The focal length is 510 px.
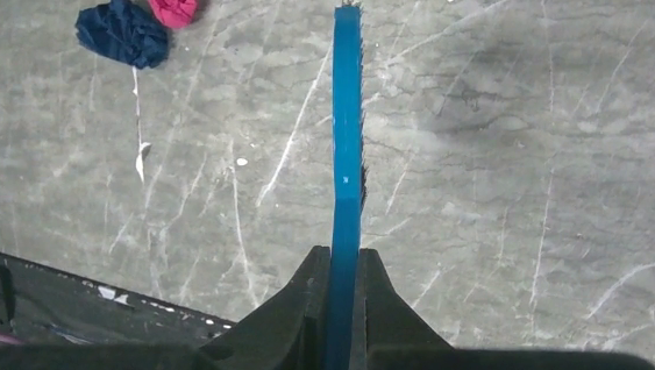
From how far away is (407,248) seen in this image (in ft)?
1.070

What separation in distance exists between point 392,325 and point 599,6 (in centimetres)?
23.2

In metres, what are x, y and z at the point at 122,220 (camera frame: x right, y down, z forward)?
(-0.162, 0.028, 0.413)

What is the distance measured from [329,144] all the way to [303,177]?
0.030 metres

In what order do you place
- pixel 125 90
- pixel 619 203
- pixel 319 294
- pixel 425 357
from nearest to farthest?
pixel 425 357
pixel 319 294
pixel 619 203
pixel 125 90

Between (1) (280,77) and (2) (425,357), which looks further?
(1) (280,77)

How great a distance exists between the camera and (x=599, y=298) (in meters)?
0.289

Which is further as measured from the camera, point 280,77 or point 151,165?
point 151,165

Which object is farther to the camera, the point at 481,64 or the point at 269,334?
the point at 481,64

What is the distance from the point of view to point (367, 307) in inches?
3.71

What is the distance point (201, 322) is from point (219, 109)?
178mm

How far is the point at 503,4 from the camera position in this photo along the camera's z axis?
0.857 ft

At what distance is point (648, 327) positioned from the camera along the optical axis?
0.929ft

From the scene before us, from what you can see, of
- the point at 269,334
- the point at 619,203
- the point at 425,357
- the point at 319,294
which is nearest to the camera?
the point at 425,357

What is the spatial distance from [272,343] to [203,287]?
342mm

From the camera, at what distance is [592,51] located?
252 millimetres

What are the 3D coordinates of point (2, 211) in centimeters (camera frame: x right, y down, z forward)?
(-28.4, 2.3, 46.2)

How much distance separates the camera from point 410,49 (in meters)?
0.287

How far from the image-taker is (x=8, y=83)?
16.15 inches

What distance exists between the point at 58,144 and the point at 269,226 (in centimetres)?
18.7

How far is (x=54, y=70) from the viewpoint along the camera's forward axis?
1.276ft

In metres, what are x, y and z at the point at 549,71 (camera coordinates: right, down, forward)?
(0.119, -0.061, 0.262)

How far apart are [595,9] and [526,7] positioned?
3.4cm
